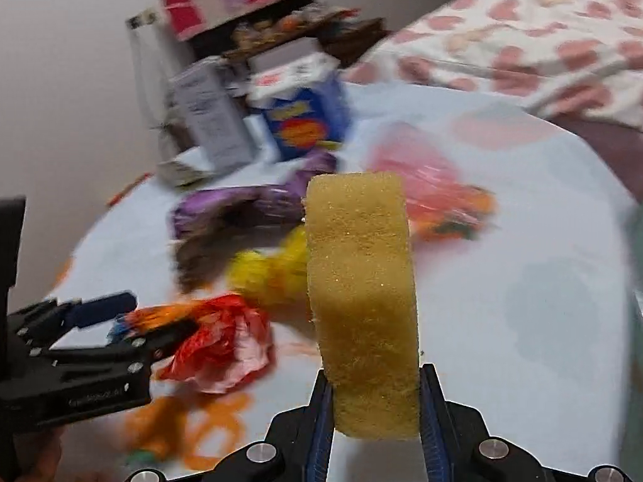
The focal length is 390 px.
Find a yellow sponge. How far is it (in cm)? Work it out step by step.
Pixel: (360, 276)
Endpoints: (312, 309), (415, 303)
Apparent size = sqrt((415 - 312)**2 + (309 - 303)**2) = 103 px
Actual size ~ 2.7 cm
Depth = focal length * actual size / apparent size = 390 * 2.7 / 103 = 10.2 cm
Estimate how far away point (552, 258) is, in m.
0.18
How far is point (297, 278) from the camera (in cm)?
20.2
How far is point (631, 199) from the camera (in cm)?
21.8
